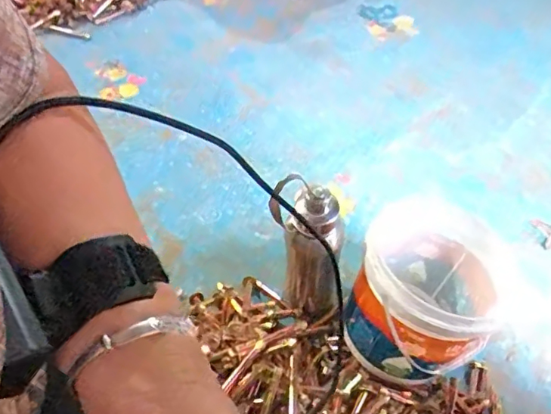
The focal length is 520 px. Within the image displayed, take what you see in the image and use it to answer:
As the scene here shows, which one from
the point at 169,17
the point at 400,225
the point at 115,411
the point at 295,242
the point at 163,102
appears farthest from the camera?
the point at 169,17

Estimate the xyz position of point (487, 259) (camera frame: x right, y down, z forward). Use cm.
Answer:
(31.4, 7.7, 74.1)

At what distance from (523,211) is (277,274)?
1.742 ft

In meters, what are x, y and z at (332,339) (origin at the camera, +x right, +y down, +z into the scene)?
(0.091, 0.212, 0.813)

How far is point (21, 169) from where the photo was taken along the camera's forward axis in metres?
0.268

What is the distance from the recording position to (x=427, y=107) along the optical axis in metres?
1.311

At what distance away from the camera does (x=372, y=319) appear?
2.255ft

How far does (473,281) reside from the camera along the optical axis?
0.785 m

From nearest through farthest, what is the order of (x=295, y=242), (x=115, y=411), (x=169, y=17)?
1. (x=115, y=411)
2. (x=295, y=242)
3. (x=169, y=17)

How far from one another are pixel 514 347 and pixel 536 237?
0.864 ft

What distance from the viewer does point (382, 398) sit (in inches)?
27.60

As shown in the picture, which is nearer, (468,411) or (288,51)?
(468,411)

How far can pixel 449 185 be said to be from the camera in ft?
3.785

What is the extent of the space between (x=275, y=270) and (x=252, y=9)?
2.570 feet

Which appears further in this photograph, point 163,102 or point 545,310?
point 163,102

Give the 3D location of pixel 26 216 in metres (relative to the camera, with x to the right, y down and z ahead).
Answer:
(-0.122, 0.005, 0.262)

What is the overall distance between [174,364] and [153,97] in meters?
0.983

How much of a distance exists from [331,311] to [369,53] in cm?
70.8

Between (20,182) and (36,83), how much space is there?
5.2 cm

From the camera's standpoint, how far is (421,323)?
0.624m

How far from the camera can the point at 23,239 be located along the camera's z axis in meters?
0.257

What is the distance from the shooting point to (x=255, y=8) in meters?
1.389

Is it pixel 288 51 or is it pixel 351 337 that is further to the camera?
pixel 288 51
